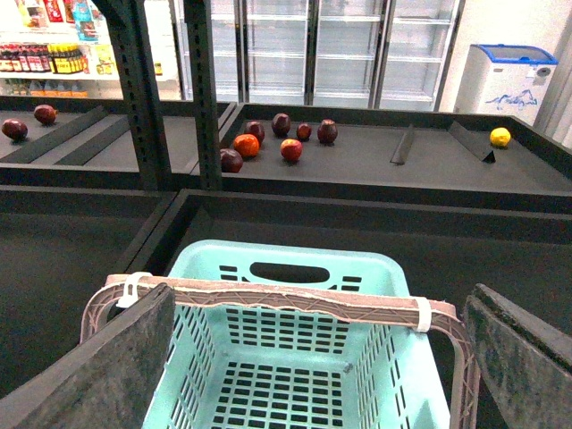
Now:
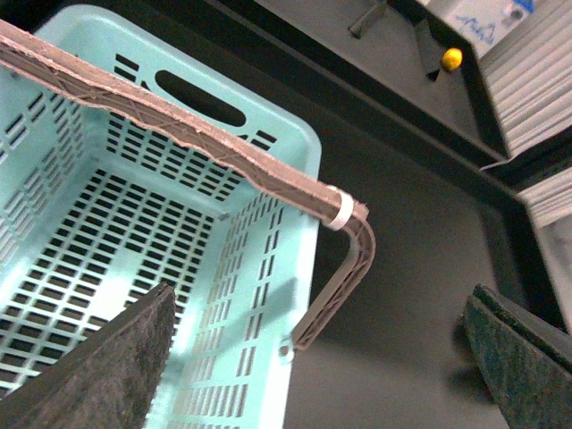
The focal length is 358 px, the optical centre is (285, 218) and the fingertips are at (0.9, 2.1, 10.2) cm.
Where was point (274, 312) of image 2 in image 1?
out of view
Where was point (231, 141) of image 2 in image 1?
[310, 292]
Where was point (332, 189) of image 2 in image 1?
[408, 298]
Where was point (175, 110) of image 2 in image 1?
[264, 287]
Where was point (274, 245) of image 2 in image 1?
[398, 375]
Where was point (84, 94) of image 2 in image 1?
[206, 300]
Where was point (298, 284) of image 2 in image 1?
[431, 405]
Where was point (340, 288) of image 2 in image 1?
[465, 389]
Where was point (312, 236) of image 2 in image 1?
[426, 349]
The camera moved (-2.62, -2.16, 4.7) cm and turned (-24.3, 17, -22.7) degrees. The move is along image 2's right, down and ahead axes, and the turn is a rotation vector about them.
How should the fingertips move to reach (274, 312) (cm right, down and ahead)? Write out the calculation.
Match in image 1: out of view, so can't triangulate
Depth ~ 30.9 cm
Right of the camera = (x - centre x) * depth / focal length = (274 - 285) * 30.9 / 358 = -0.9 cm
Down from the camera = (y - centre y) * depth / focal length = (312 - 218) * 30.9 / 358 = 8.1 cm
From the fingertips = (right, down, depth) - fingertips = (-0.9, 8.1, 30.9) - (0.9, 2.1, 10.2) = (-1.8, 6.0, 20.7) cm
If I closed now, would that point be between the fingertips? no
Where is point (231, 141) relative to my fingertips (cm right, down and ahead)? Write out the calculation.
Match in image 1: (310, 292)
Lens distortion: small
Corrected for the turn = (310, 292) rotated by (24.3, -17, 22.7) degrees = (203, 123)
Shift in x = 203 - 231 = -28 px
Pixels from centre = 203 - 285 = -82 px
Depth = (focal length * move right - pixels from centre * move ahead) / shift = (358 * (-2.62) - (-82) * 4.7) / (-28) = (-937.96 - (-385.4)) / (-28) = -552.56 / (-28) = 19.7 cm
Right of the camera = (x - centre x) * depth / focal length = (231 - 285) * 19.7 / 358 = -3.0 cm
Down from the camera = (y - centre y) * depth / focal length = (141 - 218) * 19.7 / 358 = -4.2 cm
From the fingertips = (right, down, depth) - fingertips = (-3.0, -4.2, 19.7) - (0.9, 2.1, 10.2) = (-3.9, -6.3, 9.5) cm
If I closed now, would that point be between the fingertips? no
